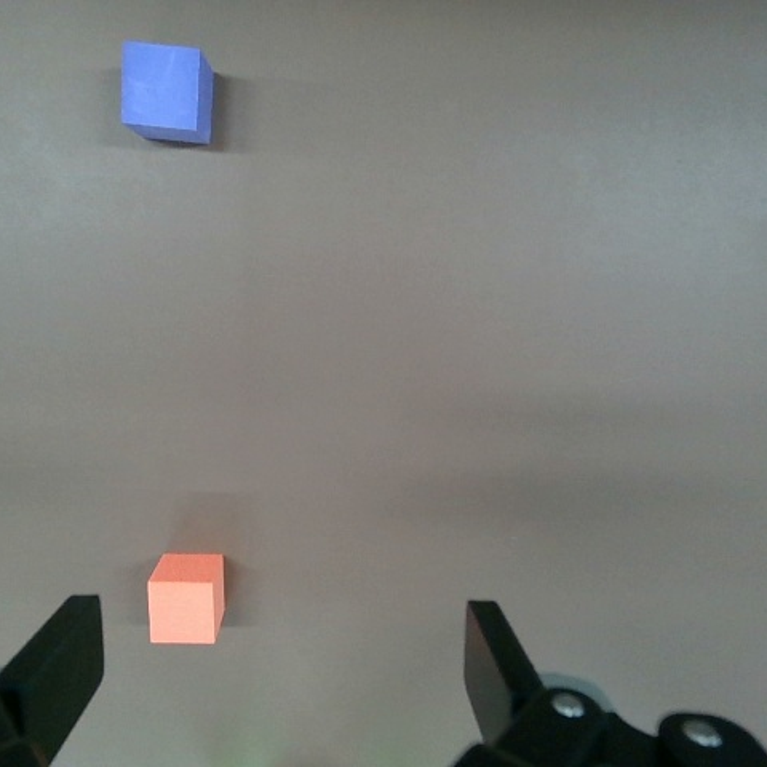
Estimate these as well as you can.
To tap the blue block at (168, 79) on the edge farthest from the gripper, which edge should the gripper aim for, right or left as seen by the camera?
left
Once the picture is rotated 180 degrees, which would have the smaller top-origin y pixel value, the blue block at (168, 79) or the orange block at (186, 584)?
the orange block
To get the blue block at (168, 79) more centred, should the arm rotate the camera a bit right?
no
